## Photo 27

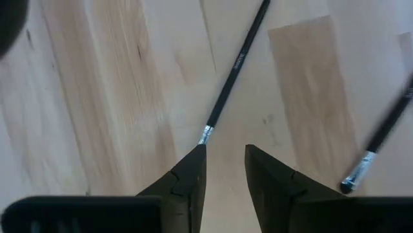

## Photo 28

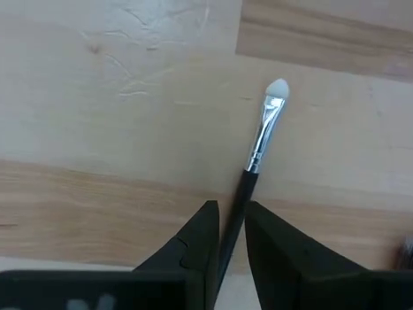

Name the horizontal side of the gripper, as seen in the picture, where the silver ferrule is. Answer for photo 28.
right
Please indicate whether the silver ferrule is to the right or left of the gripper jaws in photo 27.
right
